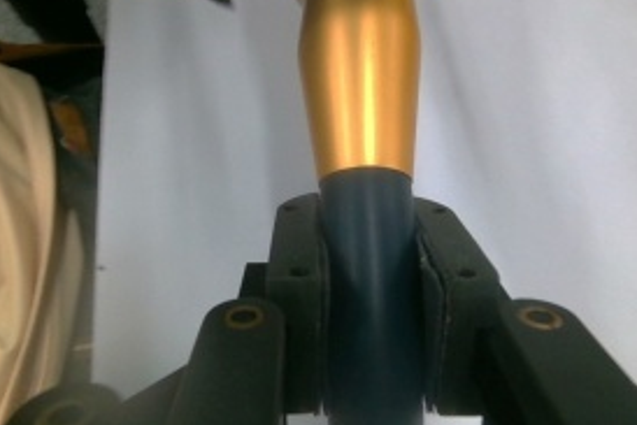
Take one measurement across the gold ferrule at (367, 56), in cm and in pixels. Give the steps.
Actual span ≈ 1.9 cm
Endpoints: (301, 56), (419, 56)
Span in pixels = 419 - 301 = 118 px
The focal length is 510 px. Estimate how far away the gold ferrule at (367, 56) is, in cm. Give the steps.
Depth = focal length * actual span / span in pixels = 510 * 1.9 / 118 = 8.2 cm
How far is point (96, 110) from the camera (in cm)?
33.2
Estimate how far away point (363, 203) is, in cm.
7.6
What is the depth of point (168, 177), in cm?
19.5
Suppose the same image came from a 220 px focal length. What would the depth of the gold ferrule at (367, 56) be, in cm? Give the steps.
Depth = focal length * actual span / span in pixels = 220 * 1.9 / 118 = 3.5 cm
